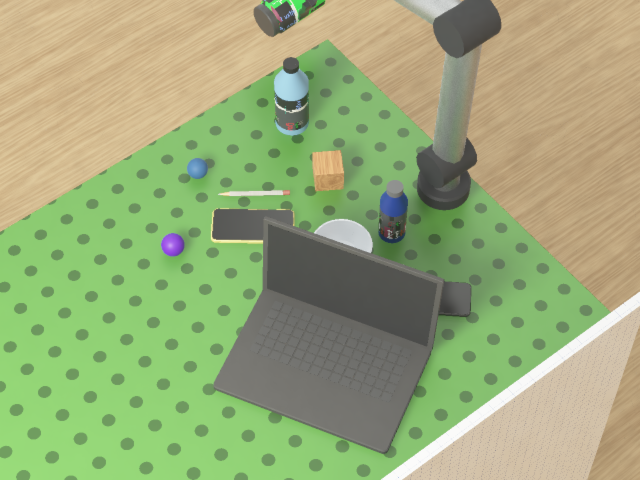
If I drew a straight line from the pencil near [256, 193] to the bottle near [393, 213], how long would it be? [m] Round it. Just the number. 0.3
distance from camera to the block near [328, 170]? [m] Round it. Just the number. 2.8
How far away from the viewer does the bottle near [393, 213] sit? [m] Round it. Just the number. 2.7
The block near [328, 170] to the jar near [279, 14], how far? [m] Round it. Just the number. 0.3
